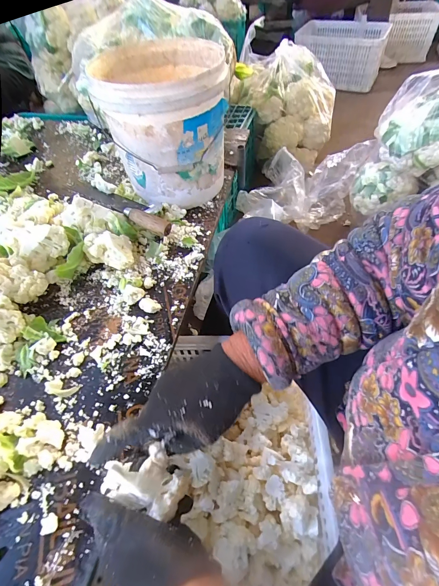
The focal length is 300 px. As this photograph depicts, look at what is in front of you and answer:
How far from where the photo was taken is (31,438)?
39.5cm

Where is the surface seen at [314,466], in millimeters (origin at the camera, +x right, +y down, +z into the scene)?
(156, 284, 498)

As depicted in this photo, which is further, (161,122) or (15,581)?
(161,122)

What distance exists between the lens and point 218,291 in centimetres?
47.4

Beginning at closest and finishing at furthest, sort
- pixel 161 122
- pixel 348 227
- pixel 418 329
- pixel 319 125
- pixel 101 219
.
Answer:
1. pixel 418 329
2. pixel 161 122
3. pixel 101 219
4. pixel 348 227
5. pixel 319 125

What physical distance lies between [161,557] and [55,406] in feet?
0.911

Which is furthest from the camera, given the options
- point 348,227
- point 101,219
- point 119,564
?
point 348,227

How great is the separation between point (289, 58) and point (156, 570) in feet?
5.032

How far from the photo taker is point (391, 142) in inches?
32.21

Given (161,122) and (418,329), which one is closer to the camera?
(418,329)

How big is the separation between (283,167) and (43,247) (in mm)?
891

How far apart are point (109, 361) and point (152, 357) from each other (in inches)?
2.72

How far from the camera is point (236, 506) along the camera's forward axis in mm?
481

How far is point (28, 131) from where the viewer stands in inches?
38.20

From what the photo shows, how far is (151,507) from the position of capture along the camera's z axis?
0.926 ft

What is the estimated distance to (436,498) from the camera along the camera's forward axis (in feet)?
0.524

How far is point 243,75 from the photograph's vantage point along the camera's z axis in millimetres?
899

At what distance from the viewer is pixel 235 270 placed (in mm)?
447

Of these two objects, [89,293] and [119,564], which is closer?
[119,564]

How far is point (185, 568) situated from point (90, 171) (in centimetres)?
84.7

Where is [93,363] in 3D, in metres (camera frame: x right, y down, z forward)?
(-0.200, 0.112, 0.481)

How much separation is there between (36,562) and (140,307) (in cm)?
34.5

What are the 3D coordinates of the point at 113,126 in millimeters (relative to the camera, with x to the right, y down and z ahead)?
(-197, -311, 567)
